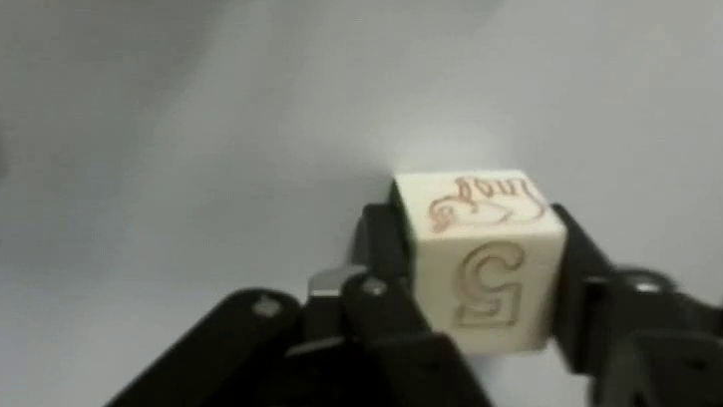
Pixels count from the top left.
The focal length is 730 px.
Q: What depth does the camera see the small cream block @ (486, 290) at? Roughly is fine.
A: Around 0.15 m
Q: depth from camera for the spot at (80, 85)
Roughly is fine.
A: Around 0.14 m
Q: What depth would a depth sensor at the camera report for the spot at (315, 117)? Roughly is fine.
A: Around 0.16 m
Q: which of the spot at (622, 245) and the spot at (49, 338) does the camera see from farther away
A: The spot at (622, 245)
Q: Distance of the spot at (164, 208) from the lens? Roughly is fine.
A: Around 0.16 m
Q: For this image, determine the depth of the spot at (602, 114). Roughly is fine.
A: Around 0.18 m
